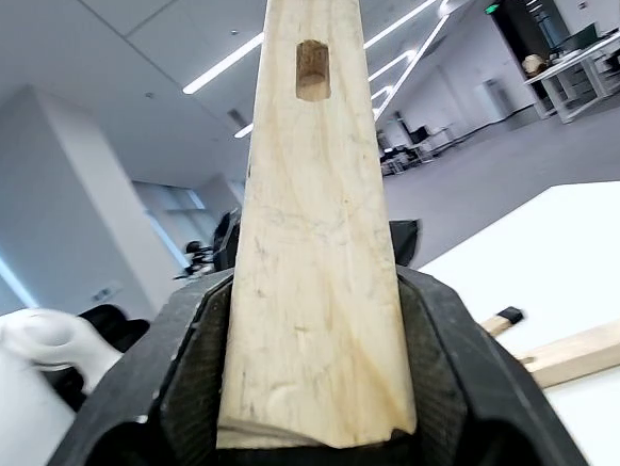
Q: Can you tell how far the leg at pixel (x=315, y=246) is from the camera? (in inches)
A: 3.1 in.
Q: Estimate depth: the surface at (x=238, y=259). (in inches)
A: 3.1 in.
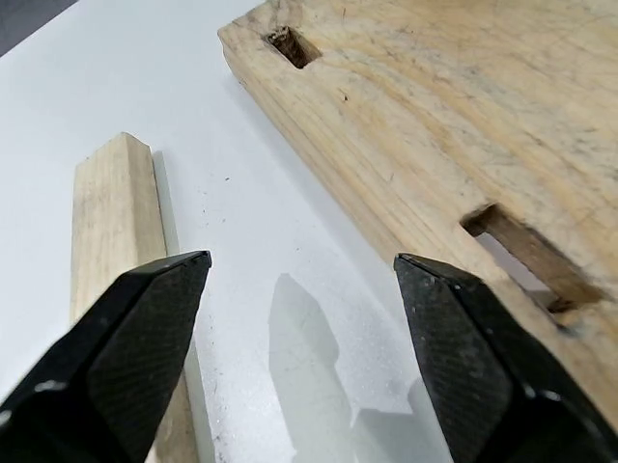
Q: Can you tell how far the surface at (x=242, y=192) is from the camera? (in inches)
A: 6.3 in.
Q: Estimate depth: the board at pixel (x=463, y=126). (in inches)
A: 4.7 in.
